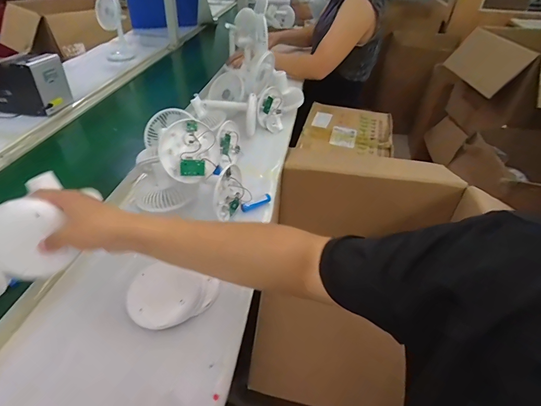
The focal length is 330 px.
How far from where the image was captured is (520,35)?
4.570ft

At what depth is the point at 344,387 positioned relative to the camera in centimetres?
57.7

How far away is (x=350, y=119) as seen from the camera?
48.87 inches

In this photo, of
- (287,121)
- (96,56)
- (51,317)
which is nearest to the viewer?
(51,317)

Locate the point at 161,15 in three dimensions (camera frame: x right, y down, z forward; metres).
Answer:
(-0.557, -0.952, 1.668)

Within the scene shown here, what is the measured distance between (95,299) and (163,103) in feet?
4.507

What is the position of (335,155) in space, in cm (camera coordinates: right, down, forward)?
(19.6, -14.3, 101.9)

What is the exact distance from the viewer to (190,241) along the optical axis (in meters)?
0.399

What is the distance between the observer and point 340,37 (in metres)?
1.229

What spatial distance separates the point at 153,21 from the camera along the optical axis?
5.637 feet

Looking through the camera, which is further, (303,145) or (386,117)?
(386,117)

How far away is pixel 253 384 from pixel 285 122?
27.15 inches

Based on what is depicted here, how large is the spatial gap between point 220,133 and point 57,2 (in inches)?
63.82

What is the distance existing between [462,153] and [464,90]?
2.087 ft

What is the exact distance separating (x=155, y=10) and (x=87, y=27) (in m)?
0.422

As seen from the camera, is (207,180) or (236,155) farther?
(236,155)

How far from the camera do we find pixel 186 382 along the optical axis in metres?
0.427

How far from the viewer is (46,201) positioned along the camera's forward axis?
0.408 metres

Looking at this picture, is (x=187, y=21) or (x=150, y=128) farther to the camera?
(x=187, y=21)

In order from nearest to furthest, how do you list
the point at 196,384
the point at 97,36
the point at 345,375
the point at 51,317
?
1. the point at 196,384
2. the point at 51,317
3. the point at 345,375
4. the point at 97,36

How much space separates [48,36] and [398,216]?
1.828 metres

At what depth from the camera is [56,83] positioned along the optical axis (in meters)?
0.953

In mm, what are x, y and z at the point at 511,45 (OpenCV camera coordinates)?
(931, -611, 1336)
